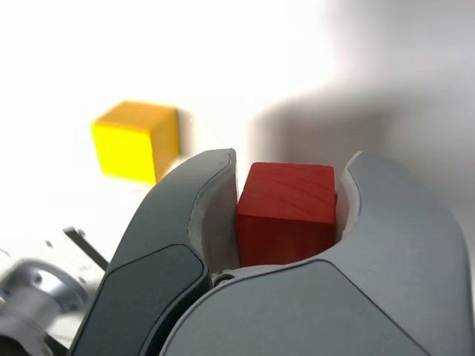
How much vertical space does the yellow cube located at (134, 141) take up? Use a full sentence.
As it sits, the yellow cube located at (134, 141) is 4.1 centimeters tall.
